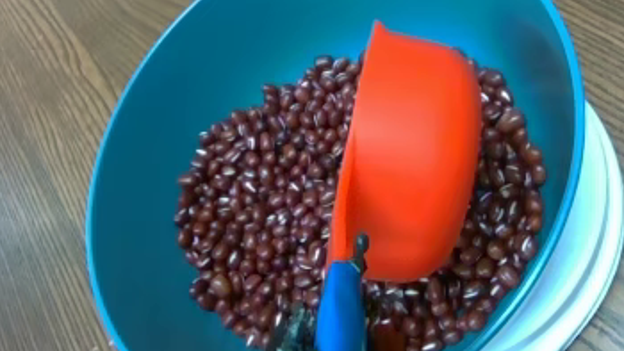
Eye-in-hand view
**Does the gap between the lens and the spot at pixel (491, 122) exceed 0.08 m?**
yes

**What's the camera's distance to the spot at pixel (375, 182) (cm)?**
Close to 11.6 cm.

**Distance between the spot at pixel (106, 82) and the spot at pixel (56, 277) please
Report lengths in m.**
About 0.134 m, straight-line.

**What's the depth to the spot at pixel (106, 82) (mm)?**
Roughly 407 mm from the viewpoint.

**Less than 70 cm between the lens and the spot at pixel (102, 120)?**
yes

